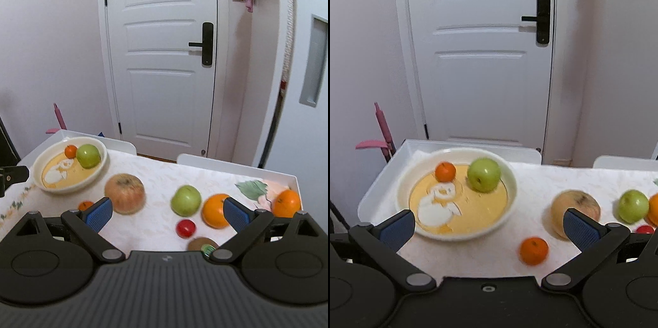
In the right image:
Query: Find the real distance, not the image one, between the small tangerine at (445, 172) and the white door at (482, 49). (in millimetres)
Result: About 950 mm.
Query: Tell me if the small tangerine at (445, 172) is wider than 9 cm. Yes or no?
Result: No.
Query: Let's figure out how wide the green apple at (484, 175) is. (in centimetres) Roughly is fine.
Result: About 5 cm.
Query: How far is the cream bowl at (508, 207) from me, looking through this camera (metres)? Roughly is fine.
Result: About 0.34 m.
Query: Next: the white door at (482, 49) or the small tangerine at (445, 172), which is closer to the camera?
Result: The small tangerine.
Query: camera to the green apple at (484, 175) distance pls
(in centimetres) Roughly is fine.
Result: About 37 cm.
